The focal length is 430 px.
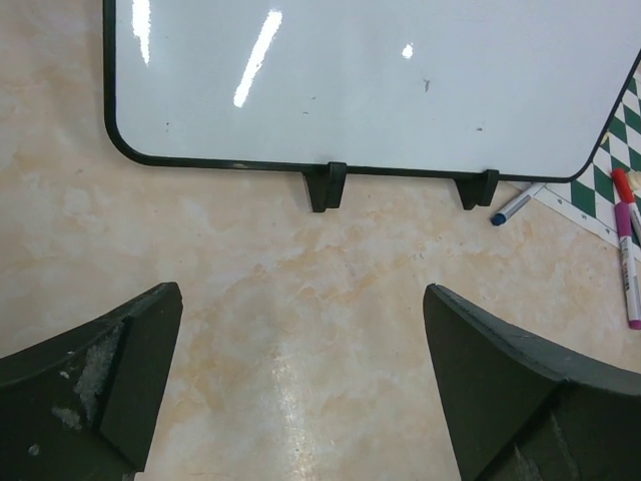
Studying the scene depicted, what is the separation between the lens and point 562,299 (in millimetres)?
404

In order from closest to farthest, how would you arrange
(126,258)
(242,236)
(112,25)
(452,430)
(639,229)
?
(452,430) < (112,25) < (126,258) < (242,236) < (639,229)

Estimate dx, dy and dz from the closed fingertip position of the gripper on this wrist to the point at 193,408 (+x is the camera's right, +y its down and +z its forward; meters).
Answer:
(-0.061, 0.071, 0.080)

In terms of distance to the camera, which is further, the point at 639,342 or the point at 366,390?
the point at 639,342

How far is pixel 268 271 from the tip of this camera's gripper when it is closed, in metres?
0.129

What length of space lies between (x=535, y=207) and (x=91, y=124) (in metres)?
0.391

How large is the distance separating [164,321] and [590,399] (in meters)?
0.110

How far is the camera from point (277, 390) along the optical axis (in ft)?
0.832

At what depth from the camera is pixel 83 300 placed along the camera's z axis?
220 millimetres

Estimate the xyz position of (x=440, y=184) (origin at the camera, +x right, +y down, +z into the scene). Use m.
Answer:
(0.102, -0.048, 0.377)

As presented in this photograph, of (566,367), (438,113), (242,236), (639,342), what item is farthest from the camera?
(639,342)

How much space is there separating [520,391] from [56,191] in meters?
0.241

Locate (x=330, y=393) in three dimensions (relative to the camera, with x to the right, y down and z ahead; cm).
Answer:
(0.5, 9.5, 26.8)

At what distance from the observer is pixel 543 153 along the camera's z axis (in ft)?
1.259

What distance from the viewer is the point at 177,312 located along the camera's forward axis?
0.147 meters

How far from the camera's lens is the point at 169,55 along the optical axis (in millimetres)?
220

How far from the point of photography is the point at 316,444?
0.834 ft

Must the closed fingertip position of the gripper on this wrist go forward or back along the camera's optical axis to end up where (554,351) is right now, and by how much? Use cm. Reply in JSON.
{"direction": "back", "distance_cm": 5.6}

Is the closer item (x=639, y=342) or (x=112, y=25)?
(x=112, y=25)

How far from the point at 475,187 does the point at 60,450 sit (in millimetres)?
352

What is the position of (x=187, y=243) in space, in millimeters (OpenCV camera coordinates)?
(-80, 1, 256)

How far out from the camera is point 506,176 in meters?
0.376

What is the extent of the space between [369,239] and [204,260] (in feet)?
0.406

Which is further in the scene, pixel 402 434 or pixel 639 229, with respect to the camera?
pixel 639 229

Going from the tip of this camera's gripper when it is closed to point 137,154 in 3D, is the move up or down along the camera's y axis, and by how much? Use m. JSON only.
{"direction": "up", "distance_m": 0.067}

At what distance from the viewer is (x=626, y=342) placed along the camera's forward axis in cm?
42.9

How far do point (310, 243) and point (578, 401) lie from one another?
0.235 metres
